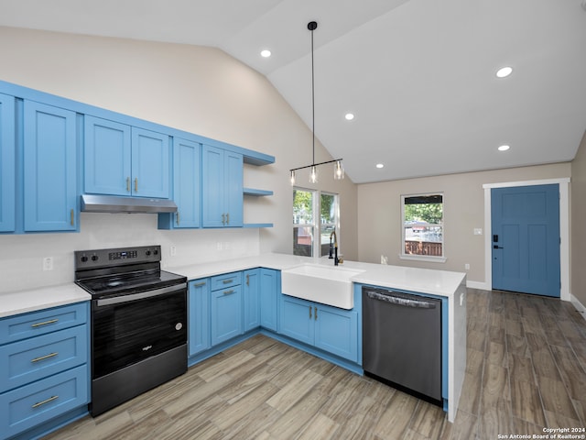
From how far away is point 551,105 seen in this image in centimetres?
343

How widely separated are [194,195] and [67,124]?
3.80 ft

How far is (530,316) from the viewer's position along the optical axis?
3.71 metres

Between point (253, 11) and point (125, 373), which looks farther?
point (253, 11)

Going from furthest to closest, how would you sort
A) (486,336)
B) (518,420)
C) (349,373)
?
(486,336), (349,373), (518,420)

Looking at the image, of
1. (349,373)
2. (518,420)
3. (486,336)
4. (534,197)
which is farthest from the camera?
(534,197)

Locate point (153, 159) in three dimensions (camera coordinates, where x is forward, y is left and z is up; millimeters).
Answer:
(2473, 1328, 579)

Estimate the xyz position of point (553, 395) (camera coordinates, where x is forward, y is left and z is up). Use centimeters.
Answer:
(206, -207, -139)

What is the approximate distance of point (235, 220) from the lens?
10.6 feet

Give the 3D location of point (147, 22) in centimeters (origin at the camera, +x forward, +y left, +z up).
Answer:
(238, 133, 181)

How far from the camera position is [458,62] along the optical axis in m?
3.15

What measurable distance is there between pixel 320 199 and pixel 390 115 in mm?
2007

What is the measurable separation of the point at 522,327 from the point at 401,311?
2.59 m

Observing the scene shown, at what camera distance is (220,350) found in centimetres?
280

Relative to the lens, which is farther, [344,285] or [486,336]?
[486,336]

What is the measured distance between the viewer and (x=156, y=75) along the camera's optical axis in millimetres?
2807

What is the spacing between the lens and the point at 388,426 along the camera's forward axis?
5.87 feet

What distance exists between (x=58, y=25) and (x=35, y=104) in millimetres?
809

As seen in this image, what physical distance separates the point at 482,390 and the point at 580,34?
355 cm

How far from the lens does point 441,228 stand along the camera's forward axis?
560cm

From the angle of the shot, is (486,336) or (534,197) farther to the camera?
(534,197)

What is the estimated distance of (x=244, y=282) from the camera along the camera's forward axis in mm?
2955

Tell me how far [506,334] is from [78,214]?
4666 millimetres
